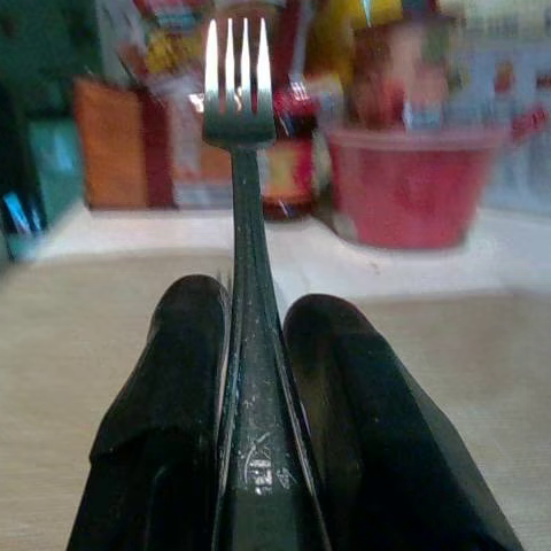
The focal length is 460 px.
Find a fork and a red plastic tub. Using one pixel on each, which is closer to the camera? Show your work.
Fork: pixel (269, 510), depth ≈ 6.4 cm
Red plastic tub: pixel (409, 188), depth ≈ 30.6 cm
Depths: 6.4 < 30.6
Answer: fork
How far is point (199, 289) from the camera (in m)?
0.091
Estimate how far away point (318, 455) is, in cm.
6.9
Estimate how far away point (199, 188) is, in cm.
43.4
